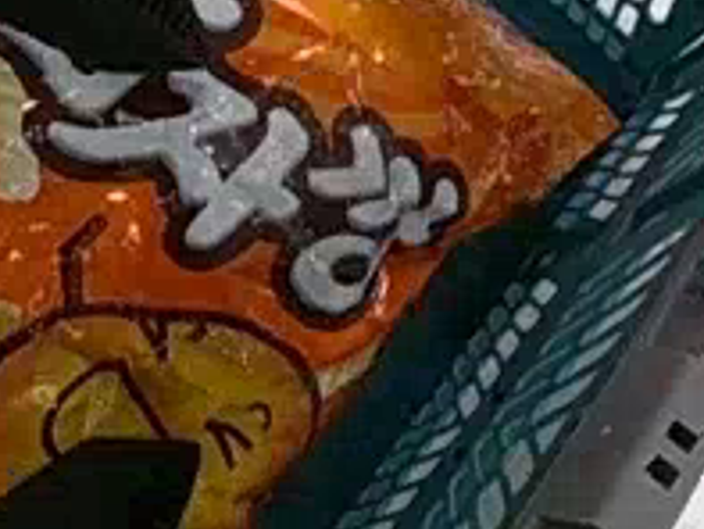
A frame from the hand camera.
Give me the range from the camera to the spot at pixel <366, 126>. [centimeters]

~19.8 cm

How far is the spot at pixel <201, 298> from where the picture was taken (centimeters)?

~19.0 cm

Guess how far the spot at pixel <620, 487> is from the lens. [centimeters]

~10.1 cm

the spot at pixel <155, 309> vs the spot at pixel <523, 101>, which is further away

the spot at pixel <523, 101>

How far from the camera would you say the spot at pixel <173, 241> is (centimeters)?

~18.7 cm

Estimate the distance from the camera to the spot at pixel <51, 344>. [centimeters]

~18.4 cm

